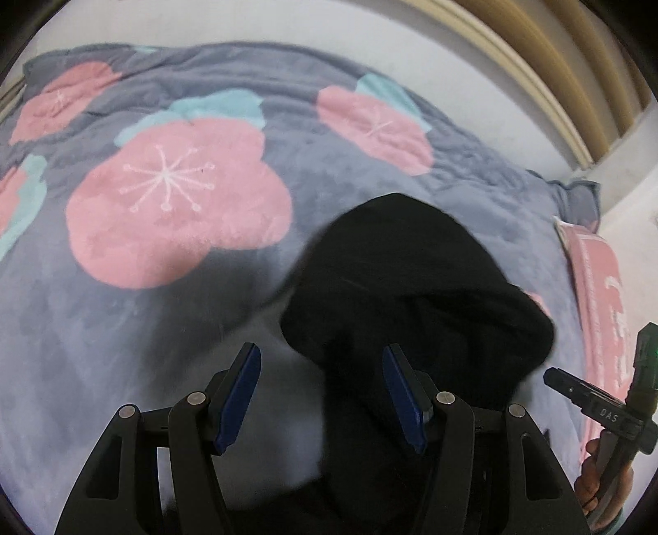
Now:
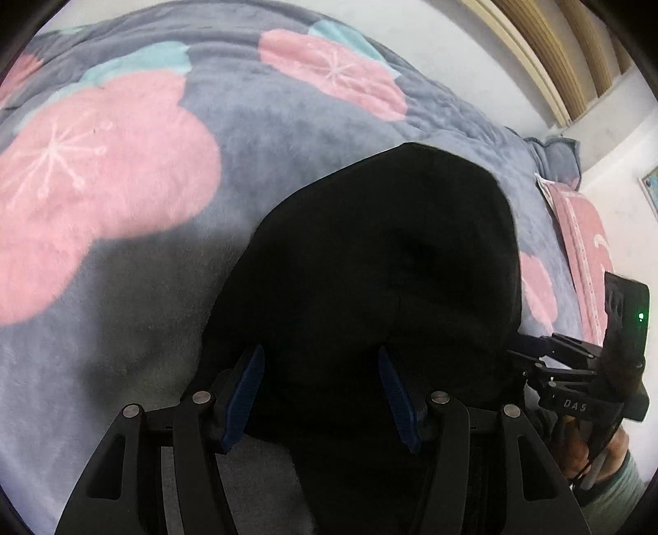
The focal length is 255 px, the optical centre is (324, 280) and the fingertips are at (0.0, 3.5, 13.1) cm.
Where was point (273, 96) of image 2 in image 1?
[328, 159]
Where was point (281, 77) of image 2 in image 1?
[334, 138]
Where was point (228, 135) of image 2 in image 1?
[298, 189]
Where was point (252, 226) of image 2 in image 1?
[311, 253]
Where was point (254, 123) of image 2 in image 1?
[315, 182]
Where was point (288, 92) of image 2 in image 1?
[338, 156]
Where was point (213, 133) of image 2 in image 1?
[288, 187]
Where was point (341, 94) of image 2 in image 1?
[378, 153]
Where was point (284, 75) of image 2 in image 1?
[336, 135]
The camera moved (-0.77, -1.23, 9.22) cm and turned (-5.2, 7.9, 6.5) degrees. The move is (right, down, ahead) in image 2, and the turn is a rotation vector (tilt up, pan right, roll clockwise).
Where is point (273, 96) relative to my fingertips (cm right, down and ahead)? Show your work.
In image 1: (328, 159)
Lens distortion: too large to triangulate
Depth by eye ≈ 17.9 cm
Right of the camera ≈ -4.5 cm
Down from the camera ≈ -16.3 cm
Offset = (right, down, depth) − fingertips = (-4.5, -16.3, 17.9) − (0.0, 3.5, 13.1) = (-4.5, -19.8, 4.8) cm
Between the fingers? no
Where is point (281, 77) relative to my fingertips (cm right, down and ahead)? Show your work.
In image 1: (334, 138)
Lens distortion: too large to triangulate
Depth by eye ≈ 19.5 cm
Right of the camera ≈ -4.3 cm
Down from the camera ≈ -20.6 cm
Offset = (right, down, depth) − fingertips = (-4.3, -20.6, 19.5) − (0.0, 3.5, 13.1) = (-4.3, -24.1, 6.4) cm
Between the fingers? no
